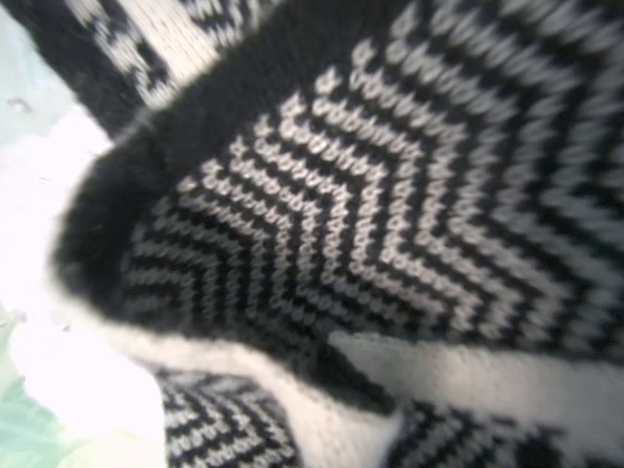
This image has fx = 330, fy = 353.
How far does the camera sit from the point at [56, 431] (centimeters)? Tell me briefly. 12.6cm from the camera.
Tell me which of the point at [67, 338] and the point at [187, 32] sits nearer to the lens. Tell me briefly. The point at [187, 32].
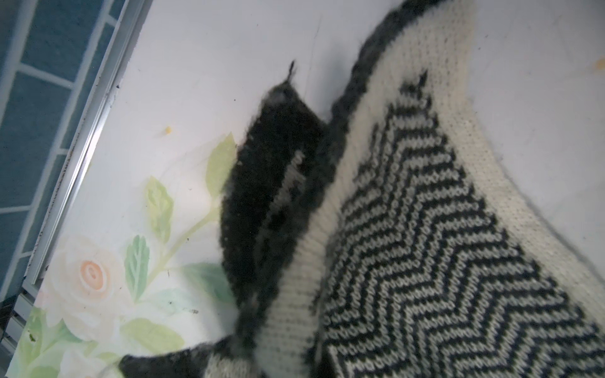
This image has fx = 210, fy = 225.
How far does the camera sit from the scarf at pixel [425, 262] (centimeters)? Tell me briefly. 11.4cm from the camera.
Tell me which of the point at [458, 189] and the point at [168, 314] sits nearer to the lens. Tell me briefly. The point at [458, 189].
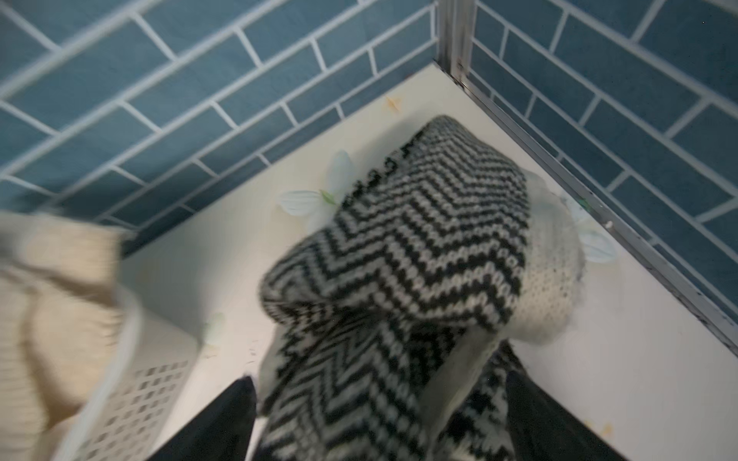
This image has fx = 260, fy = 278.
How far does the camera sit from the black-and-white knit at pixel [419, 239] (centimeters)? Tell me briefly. 10.6cm from the camera.
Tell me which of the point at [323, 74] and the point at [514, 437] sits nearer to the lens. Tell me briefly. The point at [514, 437].
